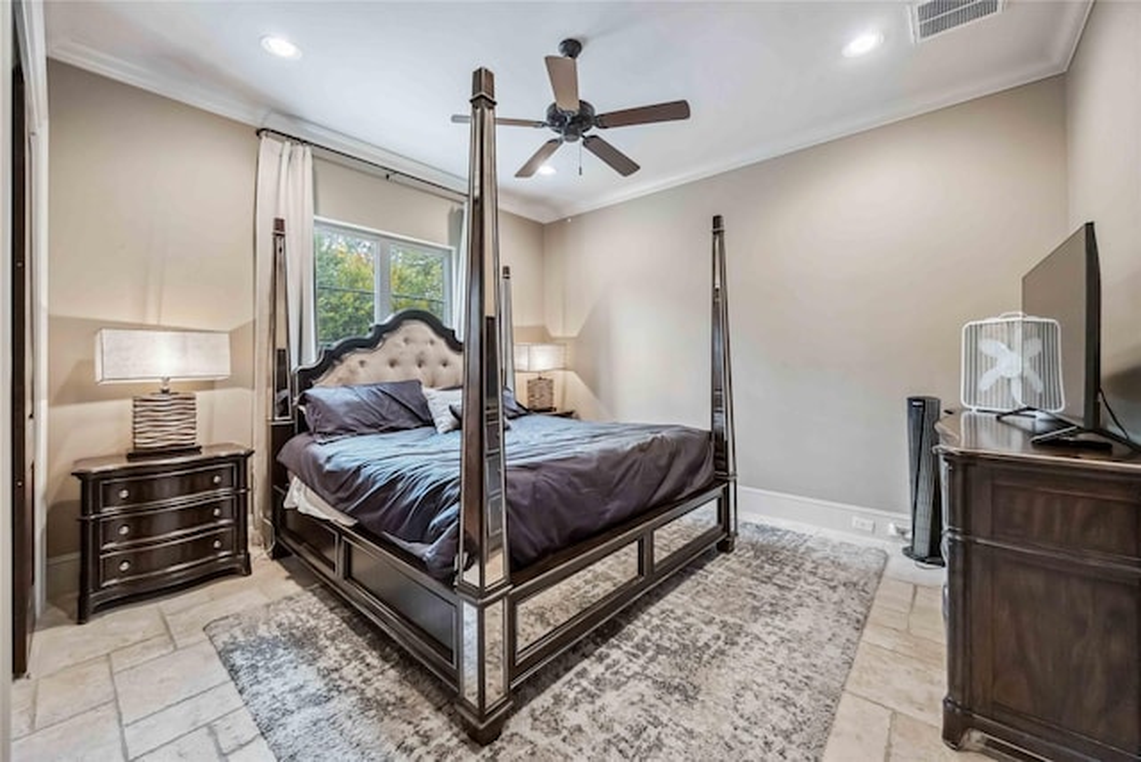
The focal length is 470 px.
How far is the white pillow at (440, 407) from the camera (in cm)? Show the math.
Edges: (442, 389), (442, 433)
Actual size ≈ 32.7 cm
Size in the image = 433 − 389 = 44 px
Distance = focal length × actual size / size in the image = 470 × 32.7 / 44 = 349.3 cm
